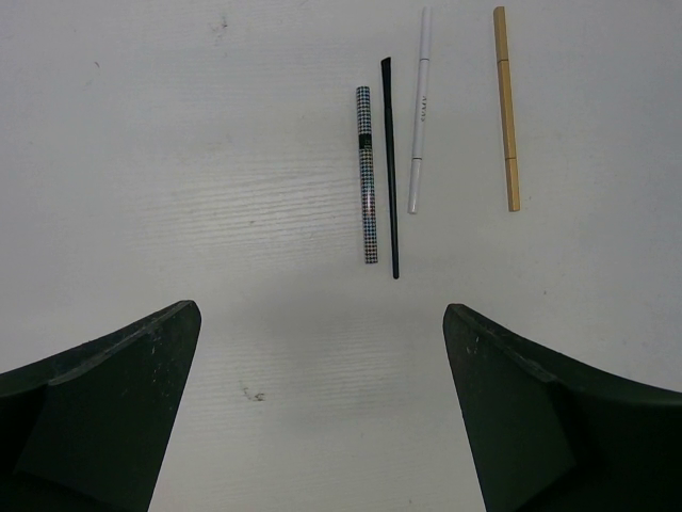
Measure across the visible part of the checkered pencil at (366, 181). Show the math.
Real span ≈ 12.7 cm
Edges: (362, 86), (371, 262)
Span in pixels = √((371 - 362)² + (262 - 86)²) = 176 px
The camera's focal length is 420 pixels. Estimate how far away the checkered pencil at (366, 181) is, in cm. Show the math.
Distance from the camera = focal length × real span / span in pixels = 420 × 12.7 / 176 = 30.3 cm
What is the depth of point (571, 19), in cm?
31.3
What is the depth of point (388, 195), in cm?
31.0
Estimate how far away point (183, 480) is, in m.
0.31
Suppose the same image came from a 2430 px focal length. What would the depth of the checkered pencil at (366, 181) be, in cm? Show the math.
Distance from the camera = focal length × real span / span in pixels = 2430 × 12.7 / 176 = 175.3 cm
